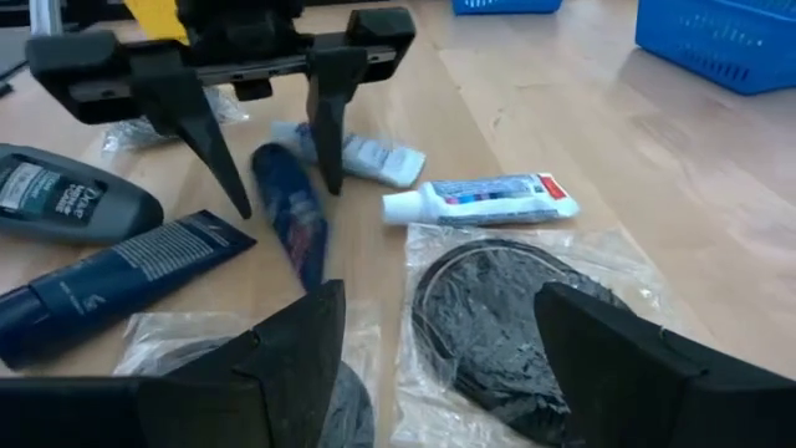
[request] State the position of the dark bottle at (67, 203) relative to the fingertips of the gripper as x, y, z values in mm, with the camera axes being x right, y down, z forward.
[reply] (-175, -31, 90)
